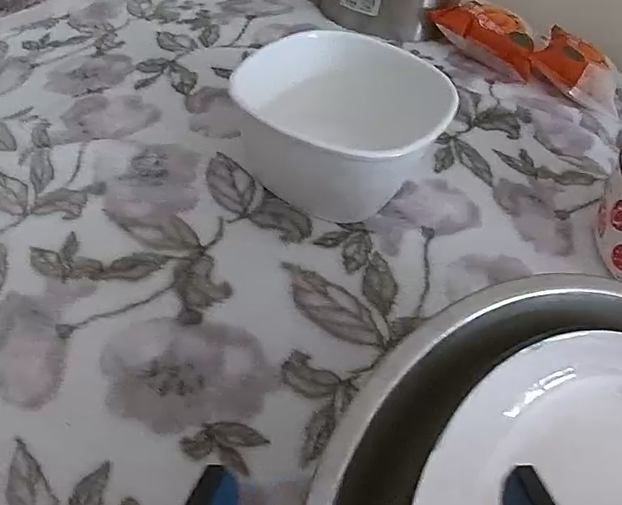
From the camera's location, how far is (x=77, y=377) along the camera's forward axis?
20.5 centimetres

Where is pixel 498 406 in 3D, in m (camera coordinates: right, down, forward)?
(0.062, 0.050, 0.152)

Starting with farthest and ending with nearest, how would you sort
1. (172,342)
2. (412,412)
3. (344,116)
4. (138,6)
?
(138,6)
(344,116)
(172,342)
(412,412)

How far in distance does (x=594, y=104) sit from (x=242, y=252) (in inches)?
12.36

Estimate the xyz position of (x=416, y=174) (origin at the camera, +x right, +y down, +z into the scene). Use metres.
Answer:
(0.063, -0.049, 0.300)

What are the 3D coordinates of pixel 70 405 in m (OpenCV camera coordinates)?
(-0.108, 0.062, 0.197)

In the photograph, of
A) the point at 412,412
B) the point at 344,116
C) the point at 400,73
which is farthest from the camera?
the point at 344,116

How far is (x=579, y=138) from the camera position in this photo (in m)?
0.340

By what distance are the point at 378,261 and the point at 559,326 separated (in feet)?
0.348

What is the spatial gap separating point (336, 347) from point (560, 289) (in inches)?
4.00

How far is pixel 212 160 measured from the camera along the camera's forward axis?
290 mm

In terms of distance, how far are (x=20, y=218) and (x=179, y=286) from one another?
11.5 centimetres

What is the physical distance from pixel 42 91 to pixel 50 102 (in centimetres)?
2.2

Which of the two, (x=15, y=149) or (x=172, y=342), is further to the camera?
(x=15, y=149)

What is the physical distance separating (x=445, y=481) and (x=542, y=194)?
0.748ft

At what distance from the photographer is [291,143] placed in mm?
224

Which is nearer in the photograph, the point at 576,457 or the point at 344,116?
the point at 576,457

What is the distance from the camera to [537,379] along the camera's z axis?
0.526ft

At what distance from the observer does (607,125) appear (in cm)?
36.0

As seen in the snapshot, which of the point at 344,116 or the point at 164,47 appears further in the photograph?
the point at 164,47

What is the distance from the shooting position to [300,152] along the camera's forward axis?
0.740ft

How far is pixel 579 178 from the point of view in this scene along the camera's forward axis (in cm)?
31.9

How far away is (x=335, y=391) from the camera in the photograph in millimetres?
211
